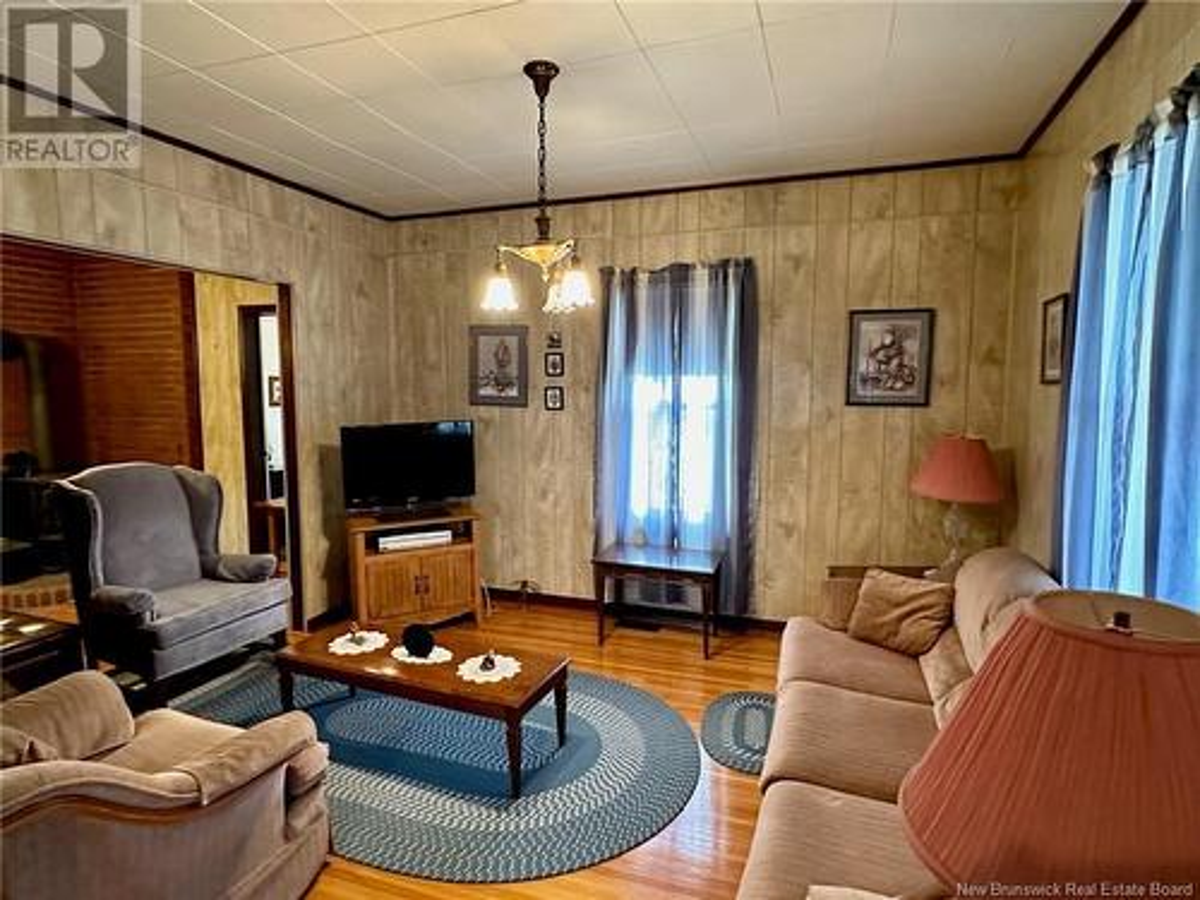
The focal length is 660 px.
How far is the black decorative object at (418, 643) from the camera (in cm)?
291.6
